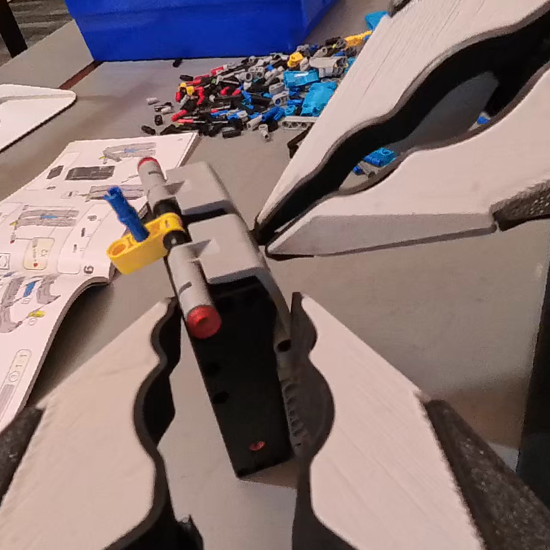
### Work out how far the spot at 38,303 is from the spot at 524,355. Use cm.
about 25.4 centimeters

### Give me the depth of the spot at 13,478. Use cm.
about 7.0 centimeters

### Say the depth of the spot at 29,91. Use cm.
about 58.5 centimeters

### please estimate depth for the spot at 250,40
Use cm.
about 55.1 centimeters

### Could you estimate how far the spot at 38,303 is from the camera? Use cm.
about 27.0 centimeters

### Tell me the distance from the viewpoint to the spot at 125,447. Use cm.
about 7.8 centimeters

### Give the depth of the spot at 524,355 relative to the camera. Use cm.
about 22.8 centimeters

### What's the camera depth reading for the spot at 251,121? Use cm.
about 43.2 centimeters

